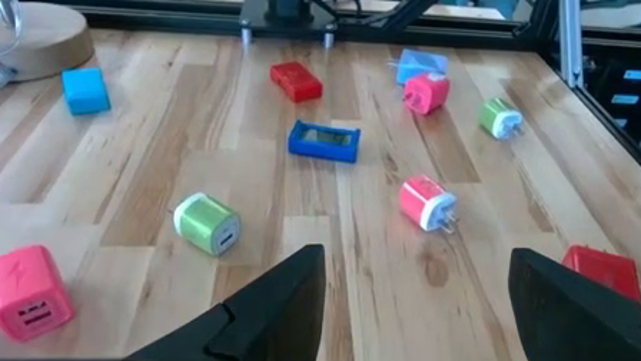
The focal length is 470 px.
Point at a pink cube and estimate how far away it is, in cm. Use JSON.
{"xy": [25, 290], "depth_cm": 24.9}
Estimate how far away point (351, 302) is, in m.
0.308
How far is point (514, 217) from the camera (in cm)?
39.2
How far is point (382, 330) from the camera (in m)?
0.294
